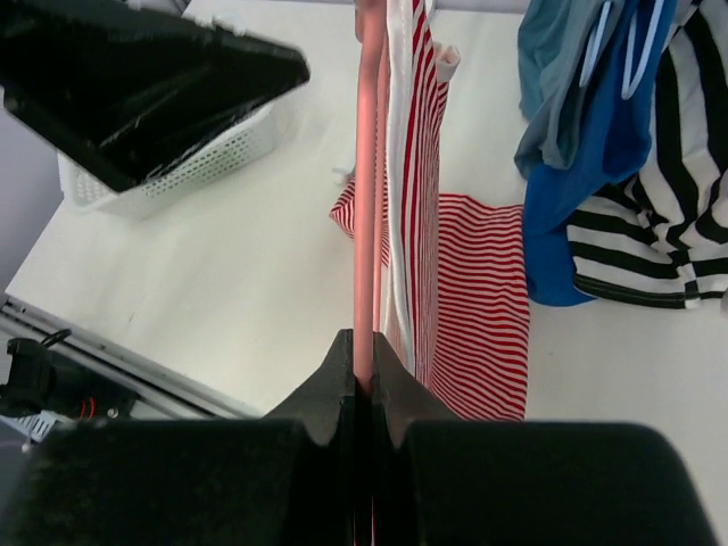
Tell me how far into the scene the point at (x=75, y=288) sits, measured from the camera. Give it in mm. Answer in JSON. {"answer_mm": 724}
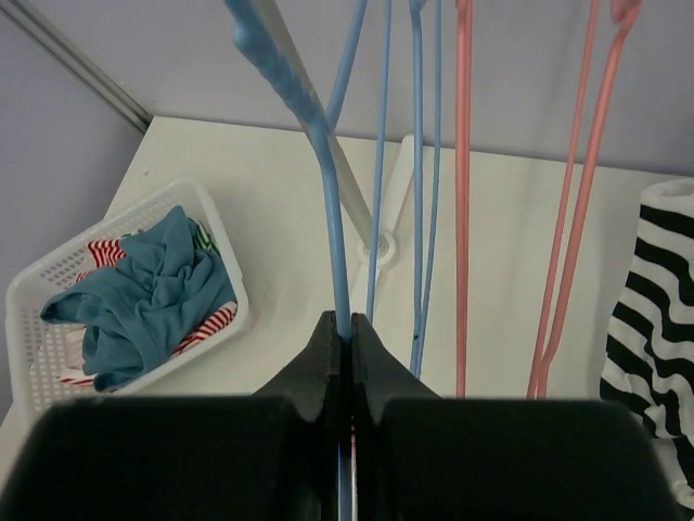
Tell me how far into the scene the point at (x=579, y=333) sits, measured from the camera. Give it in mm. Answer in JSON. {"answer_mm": 507}
